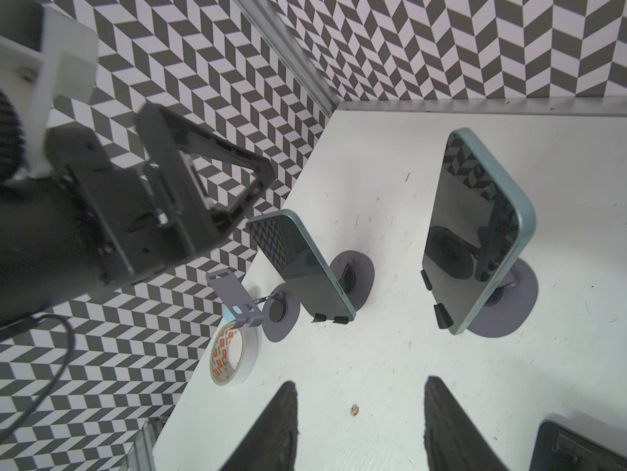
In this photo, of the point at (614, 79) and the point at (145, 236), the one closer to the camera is the point at (145, 236).
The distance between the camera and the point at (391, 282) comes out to 31.4 cm.
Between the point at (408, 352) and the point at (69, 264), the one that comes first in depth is the point at (69, 264).
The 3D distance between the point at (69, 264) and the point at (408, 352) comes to 27.3 cm.
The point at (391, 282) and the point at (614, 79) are 29.6 cm apart.
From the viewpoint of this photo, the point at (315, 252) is 26.2 cm away.
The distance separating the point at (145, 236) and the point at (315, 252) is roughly 15.0 cm.
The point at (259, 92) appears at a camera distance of 52.6 cm.
